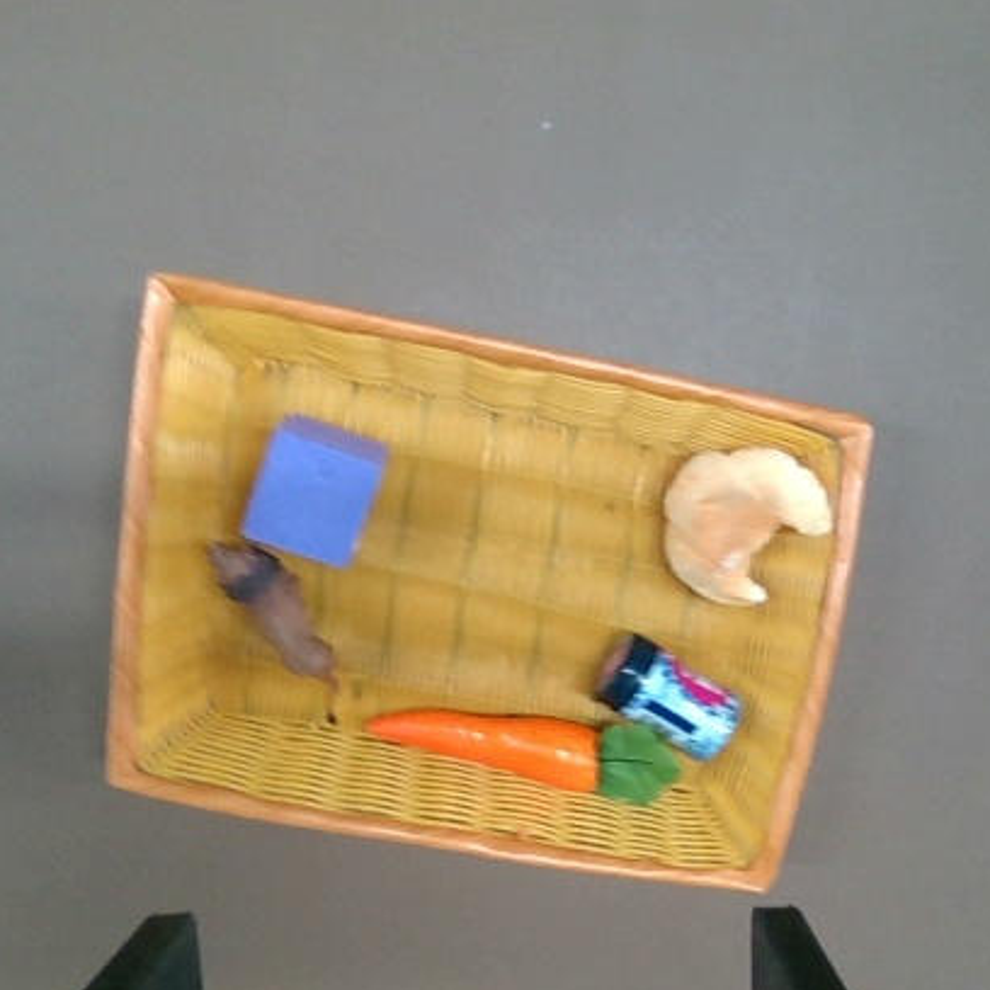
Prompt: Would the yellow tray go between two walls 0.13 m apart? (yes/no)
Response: no

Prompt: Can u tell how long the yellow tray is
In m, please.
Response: 0.396 m

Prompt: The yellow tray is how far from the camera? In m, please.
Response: 0.499 m

